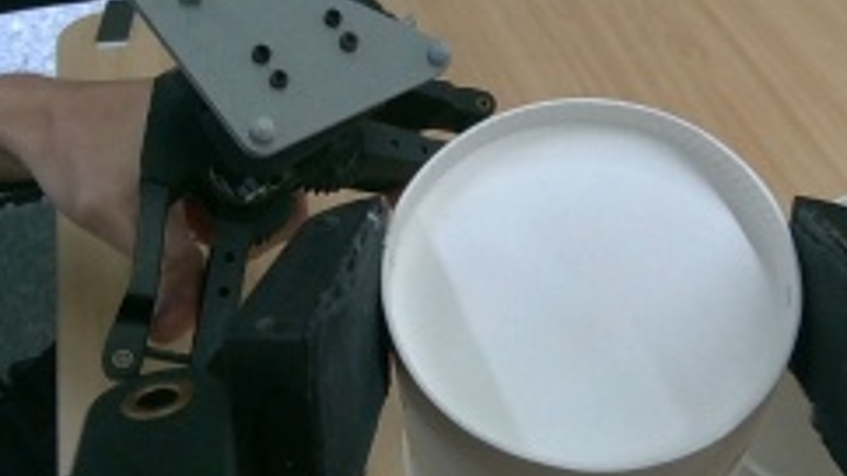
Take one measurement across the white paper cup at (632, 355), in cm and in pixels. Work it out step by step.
Actual size: about 4.5 cm
Edges: (405, 387), (797, 332)
Size in pixels = sqrt((797 - 405)^2 + (387 - 332)^2) = 396 px
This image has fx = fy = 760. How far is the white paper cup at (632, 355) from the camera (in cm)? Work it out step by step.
Distance from the camera = focal length * actual size / size in pixels = 760 * 4.5 / 396 = 8.6 cm
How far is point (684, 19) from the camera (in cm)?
53.7
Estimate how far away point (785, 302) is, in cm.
8.9
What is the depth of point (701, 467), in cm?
8.3
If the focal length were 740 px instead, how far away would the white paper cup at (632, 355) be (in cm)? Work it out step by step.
Distance from the camera = focal length * actual size / size in pixels = 740 * 4.5 / 396 = 8.4 cm
